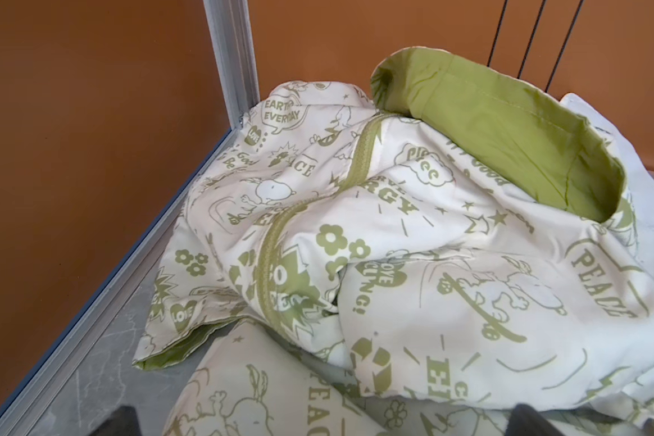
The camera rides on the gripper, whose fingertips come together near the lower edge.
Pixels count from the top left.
The fingertips would come level with the cream printed cloth at 445,277 after a forward move of 104 mm.
For the fingers to line up with the cream printed cloth at 445,277, the hand should shift 65 mm to the right.
